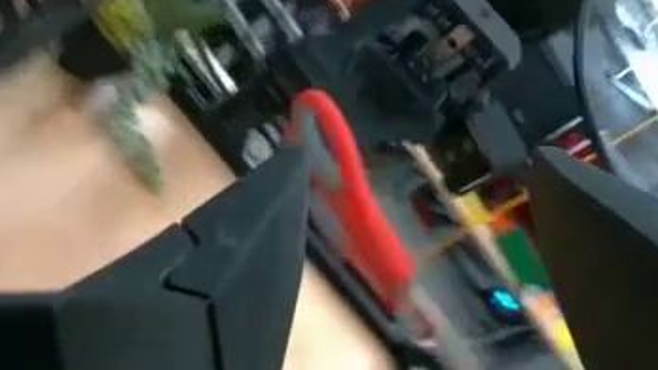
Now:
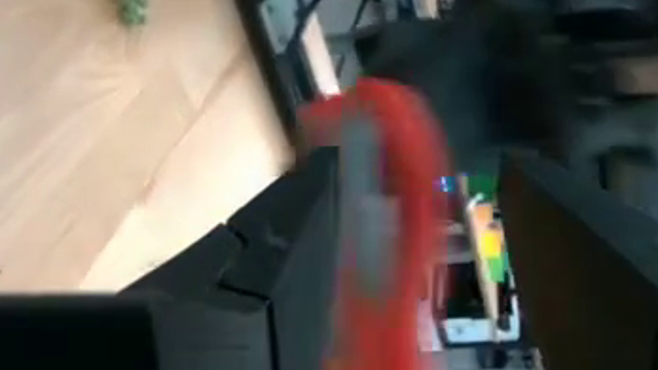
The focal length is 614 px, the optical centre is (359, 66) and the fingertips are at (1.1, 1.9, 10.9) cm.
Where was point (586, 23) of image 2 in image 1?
[408, 43]
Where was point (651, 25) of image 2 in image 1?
[431, 32]
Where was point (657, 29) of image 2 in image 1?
[434, 32]
